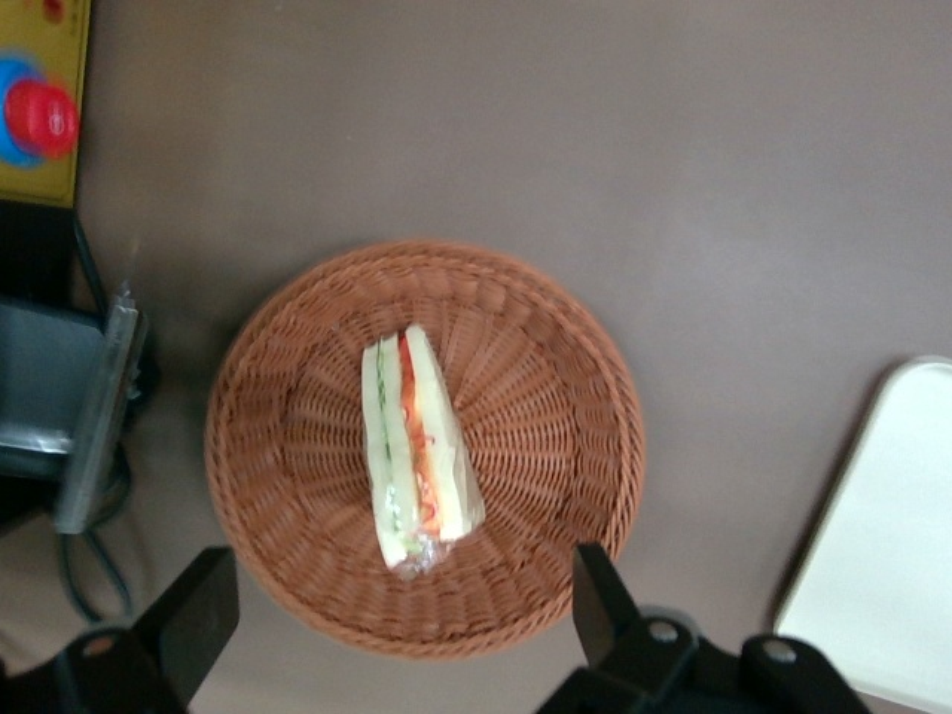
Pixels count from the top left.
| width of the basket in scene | 11.5 in |
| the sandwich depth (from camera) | 13.5 in |
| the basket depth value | 16.5 in |
